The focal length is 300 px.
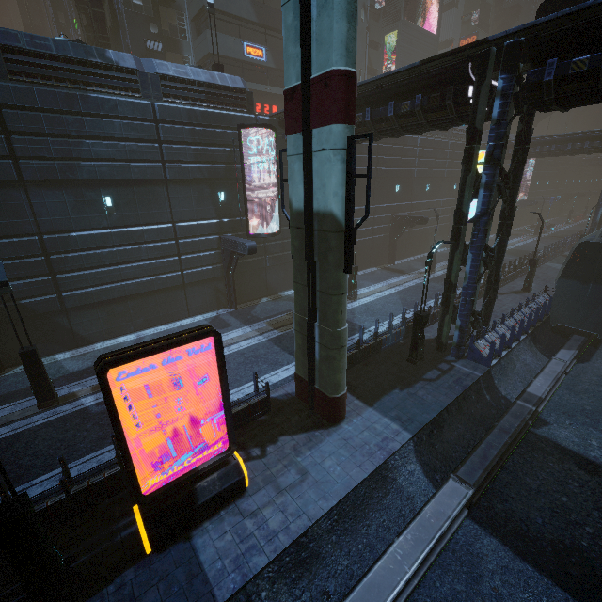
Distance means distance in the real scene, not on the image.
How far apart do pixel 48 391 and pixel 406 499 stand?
1329 cm

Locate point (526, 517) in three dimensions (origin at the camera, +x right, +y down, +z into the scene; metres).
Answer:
(6.33, 6.09, 8.45)

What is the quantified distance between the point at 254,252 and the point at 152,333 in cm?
758

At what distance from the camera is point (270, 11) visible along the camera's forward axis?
26.7 meters

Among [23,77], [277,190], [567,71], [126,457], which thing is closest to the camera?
[126,457]

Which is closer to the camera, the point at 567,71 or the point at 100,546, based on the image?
the point at 100,546

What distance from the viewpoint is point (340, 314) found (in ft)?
29.8

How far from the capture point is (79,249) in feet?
48.9

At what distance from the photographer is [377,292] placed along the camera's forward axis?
23172mm

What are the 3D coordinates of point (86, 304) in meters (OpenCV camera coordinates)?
(-11.17, 0.17, 15.65)

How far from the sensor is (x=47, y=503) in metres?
7.29

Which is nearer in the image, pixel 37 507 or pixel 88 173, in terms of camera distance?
pixel 37 507

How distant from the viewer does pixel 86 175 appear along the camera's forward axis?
14266 mm

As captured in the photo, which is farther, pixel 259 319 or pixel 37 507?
pixel 259 319

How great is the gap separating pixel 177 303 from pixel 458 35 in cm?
7677

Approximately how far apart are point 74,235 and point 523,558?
20400 millimetres

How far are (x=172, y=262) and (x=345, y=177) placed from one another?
1338 cm

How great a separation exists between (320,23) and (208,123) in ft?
40.2

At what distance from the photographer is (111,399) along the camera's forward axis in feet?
18.5

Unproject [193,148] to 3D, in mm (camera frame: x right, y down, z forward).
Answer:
(-6027, -8553, 16844)

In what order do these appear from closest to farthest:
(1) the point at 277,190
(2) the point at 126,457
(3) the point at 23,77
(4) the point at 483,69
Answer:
(2) the point at 126,457 → (4) the point at 483,69 → (3) the point at 23,77 → (1) the point at 277,190

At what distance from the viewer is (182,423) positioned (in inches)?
421

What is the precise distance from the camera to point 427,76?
39.1 feet
